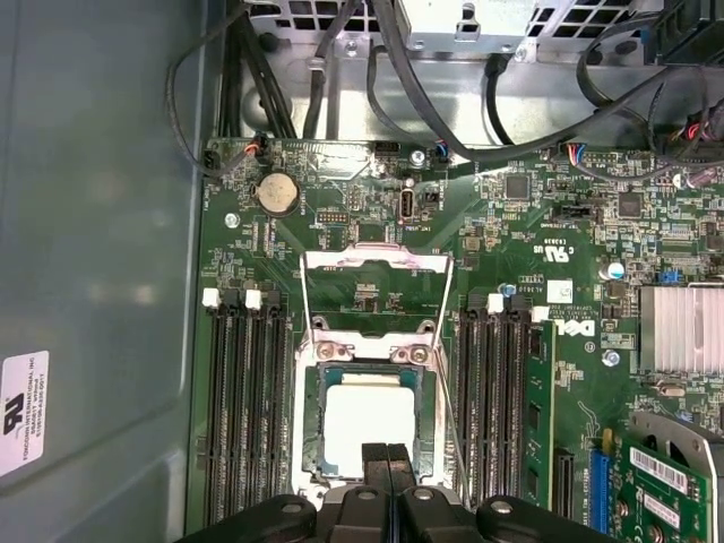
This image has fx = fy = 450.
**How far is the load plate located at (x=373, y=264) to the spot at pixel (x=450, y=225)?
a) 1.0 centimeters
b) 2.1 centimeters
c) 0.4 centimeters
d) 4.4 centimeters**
d

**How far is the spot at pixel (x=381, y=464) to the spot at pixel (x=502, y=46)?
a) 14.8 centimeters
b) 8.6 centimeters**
a

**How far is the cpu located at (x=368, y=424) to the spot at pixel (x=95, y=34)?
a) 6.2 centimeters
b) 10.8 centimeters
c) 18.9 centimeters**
c

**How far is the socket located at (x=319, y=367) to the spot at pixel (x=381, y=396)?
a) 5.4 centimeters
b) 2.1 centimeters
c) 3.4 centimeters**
c

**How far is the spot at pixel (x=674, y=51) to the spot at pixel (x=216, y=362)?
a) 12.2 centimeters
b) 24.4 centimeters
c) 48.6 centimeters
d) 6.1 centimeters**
b

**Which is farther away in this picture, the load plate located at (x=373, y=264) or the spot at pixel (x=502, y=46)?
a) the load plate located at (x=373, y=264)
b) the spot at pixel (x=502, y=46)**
a

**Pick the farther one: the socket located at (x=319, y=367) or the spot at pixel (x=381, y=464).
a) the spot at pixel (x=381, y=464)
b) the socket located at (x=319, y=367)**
b

